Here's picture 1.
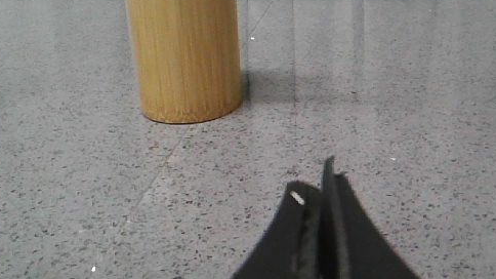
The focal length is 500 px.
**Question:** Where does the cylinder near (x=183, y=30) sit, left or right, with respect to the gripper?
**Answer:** Left.

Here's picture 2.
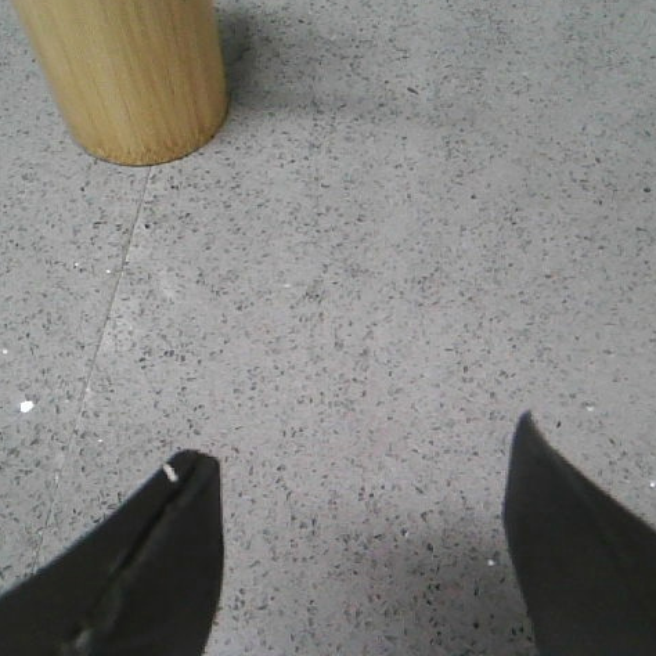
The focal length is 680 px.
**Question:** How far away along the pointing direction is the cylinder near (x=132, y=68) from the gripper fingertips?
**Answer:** 0.196m.

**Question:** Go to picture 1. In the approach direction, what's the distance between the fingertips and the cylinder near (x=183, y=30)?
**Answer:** 0.246m.

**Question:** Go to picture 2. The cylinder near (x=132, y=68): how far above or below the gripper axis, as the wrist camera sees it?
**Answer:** Up: 0.064m.

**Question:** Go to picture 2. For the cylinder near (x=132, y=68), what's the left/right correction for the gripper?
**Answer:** Left: 0.092m.

